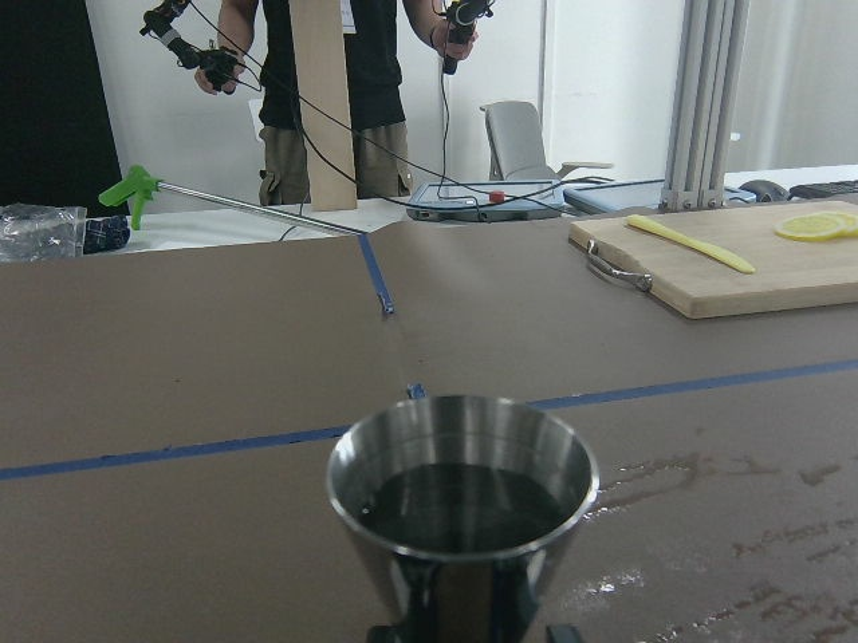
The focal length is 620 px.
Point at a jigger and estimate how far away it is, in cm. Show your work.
Location: (456, 582)
Opposite edges: (341, 519), (581, 519)
Size in pixels = 581 - 341 = 240 px
True size ~ 5.9 cm
Distance from the camera = focal length * true size / size in pixels = 620 * 5.9 / 240 = 15.2 cm
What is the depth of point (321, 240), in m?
0.689
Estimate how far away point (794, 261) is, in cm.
51.6
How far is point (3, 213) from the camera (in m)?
0.885
